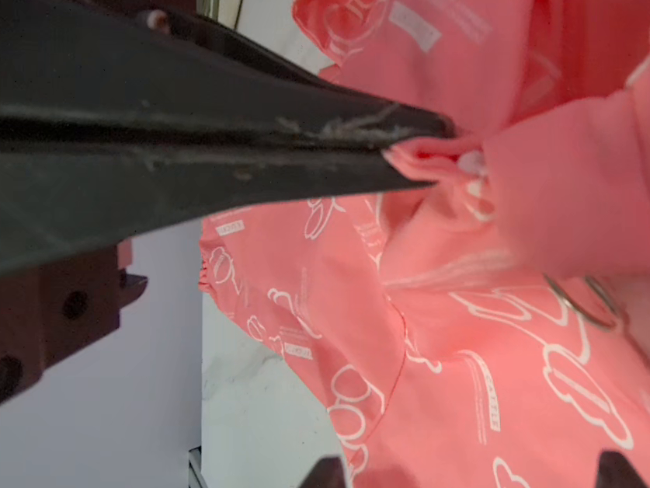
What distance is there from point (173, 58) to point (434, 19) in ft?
0.23

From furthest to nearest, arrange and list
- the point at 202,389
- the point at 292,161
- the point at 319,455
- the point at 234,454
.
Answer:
the point at 202,389, the point at 234,454, the point at 319,455, the point at 292,161

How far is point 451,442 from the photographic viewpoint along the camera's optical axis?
0.21 metres

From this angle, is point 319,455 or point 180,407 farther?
point 180,407

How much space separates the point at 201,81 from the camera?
0.294ft

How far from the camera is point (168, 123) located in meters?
0.09

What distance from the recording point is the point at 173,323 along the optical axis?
0.70 m

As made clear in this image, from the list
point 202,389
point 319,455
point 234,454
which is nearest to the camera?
point 319,455

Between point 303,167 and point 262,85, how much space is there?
0.046ft

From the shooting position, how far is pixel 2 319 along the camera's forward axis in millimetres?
115

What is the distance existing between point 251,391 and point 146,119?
1.439 feet

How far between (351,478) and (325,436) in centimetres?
9.5

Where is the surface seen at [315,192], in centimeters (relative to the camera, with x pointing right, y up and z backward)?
(-0.1, 0.8, -9.3)

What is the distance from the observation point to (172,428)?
0.72 m

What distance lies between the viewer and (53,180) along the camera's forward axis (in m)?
0.10

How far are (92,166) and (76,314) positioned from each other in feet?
0.17

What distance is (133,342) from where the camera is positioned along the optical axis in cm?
68.7

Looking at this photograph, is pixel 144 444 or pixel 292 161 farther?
pixel 144 444

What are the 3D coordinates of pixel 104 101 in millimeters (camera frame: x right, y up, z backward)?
(-32, 21, -91)

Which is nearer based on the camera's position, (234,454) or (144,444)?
(234,454)

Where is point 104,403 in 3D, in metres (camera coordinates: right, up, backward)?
(-0.230, -0.161, -0.690)

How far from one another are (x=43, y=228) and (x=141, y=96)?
0.03m

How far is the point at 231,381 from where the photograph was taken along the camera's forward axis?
0.56m
